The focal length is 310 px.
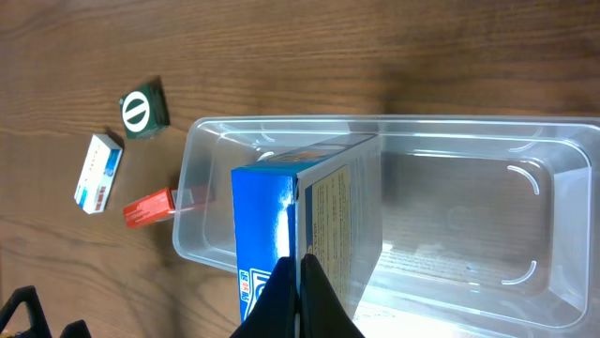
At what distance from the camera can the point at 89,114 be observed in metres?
0.513

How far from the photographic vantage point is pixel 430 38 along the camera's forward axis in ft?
0.930

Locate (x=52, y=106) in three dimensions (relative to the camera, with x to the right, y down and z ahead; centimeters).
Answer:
(-45.3, -11.3, 55.9)

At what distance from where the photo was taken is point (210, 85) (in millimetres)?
398

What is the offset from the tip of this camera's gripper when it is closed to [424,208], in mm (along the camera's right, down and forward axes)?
(124, 5, 200)

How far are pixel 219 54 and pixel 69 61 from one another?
0.334 m

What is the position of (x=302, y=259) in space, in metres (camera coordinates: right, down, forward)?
(0.002, 0.028, 0.091)

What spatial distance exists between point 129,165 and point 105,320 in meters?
0.287

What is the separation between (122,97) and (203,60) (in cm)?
13.9

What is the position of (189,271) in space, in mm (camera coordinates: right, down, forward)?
(-154, 149, 434)

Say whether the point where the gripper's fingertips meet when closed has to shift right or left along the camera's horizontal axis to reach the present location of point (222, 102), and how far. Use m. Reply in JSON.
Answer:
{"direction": "left", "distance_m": 0.096}

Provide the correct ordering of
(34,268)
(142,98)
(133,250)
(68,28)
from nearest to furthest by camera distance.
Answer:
1. (142,98)
2. (133,250)
3. (68,28)
4. (34,268)

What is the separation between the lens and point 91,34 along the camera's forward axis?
0.499 metres

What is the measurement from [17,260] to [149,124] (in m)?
0.535

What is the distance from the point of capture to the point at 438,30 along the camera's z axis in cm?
28.1

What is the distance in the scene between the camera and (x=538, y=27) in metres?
0.249

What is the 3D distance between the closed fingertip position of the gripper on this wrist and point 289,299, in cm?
2.8

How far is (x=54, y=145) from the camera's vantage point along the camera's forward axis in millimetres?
564

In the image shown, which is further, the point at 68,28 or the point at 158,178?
the point at 68,28

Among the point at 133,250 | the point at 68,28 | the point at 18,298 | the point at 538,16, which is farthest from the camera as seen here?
the point at 68,28

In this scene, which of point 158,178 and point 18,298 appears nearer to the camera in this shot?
point 18,298

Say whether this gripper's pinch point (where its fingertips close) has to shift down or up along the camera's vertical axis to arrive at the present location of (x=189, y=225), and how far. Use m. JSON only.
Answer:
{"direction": "down", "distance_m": 0.022}

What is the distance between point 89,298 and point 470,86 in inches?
26.57

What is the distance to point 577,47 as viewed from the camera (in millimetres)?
239

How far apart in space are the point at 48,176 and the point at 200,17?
0.452 meters

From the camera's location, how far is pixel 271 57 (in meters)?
0.357
